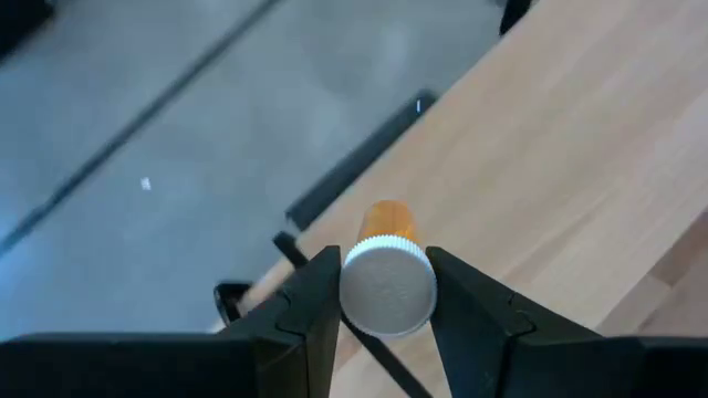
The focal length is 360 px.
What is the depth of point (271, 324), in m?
0.061
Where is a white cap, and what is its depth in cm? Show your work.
Position in the image: (387, 282)
Edge pixels: (388, 236), (388, 337)
Size in pixels = 337 - 236 = 101 px
True size ≈ 2.7 cm
Depth = focal length · true size / size in pixels = 360 · 2.7 / 101 = 9.6 cm
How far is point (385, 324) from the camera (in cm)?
9.5
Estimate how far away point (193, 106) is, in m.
1.570
